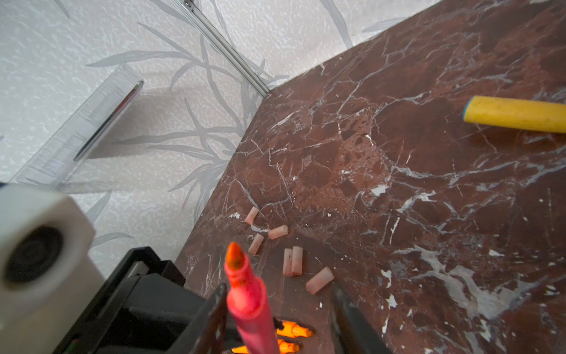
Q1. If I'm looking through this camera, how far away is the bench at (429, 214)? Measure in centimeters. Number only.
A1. 21.6

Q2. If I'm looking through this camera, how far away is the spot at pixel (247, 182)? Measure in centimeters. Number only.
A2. 54.6

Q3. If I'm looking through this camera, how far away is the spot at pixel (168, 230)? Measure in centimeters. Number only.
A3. 67.1

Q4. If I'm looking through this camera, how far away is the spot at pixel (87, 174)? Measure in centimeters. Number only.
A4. 54.5

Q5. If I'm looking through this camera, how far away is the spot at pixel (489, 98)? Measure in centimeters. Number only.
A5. 20.0

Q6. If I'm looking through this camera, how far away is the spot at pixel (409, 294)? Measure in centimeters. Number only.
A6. 19.5

